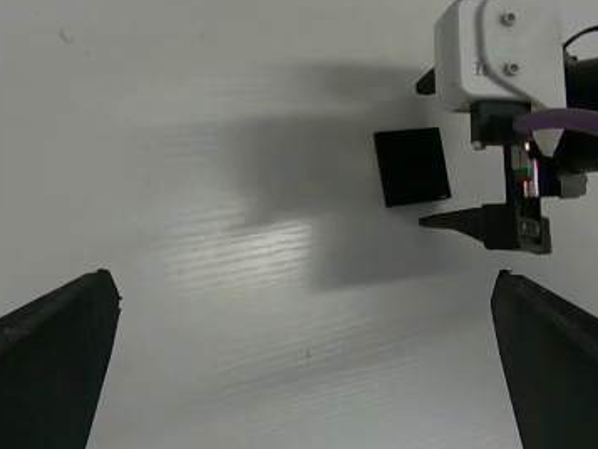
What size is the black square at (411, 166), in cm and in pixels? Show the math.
True size ≈ 4.7 cm
Endpoints: (406, 131), (418, 202)
Apparent size = √((418 − 406)² + (202 − 131)²) = 72 px
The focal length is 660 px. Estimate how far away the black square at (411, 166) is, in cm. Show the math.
Depth = focal length × true size ÷ apparent size = 660 × 4.7 ÷ 72 = 43.1 cm
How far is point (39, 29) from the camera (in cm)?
34.6
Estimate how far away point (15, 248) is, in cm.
32.7
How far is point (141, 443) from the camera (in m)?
0.338
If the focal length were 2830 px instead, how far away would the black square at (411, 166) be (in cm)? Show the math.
Depth = focal length × true size ÷ apparent size = 2830 × 4.7 ÷ 72 = 184.7 cm
